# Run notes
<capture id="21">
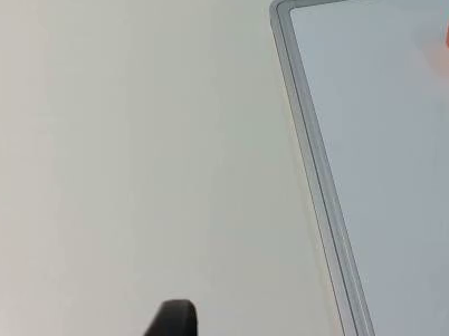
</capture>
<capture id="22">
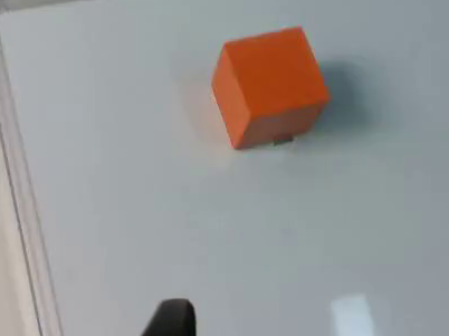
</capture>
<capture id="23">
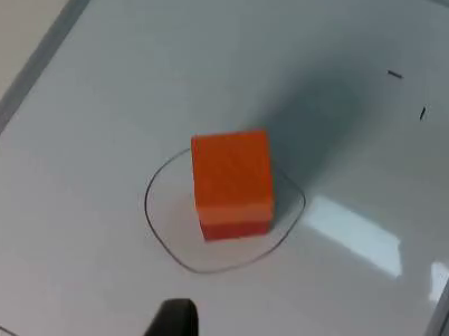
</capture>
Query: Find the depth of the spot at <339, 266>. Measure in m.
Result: ~0.509 metres
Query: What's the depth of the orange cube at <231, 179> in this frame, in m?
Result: ~0.429 metres
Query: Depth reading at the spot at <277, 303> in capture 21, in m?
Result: ~0.428 metres
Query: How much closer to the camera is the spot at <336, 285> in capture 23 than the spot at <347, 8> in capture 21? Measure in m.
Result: 0.102 metres
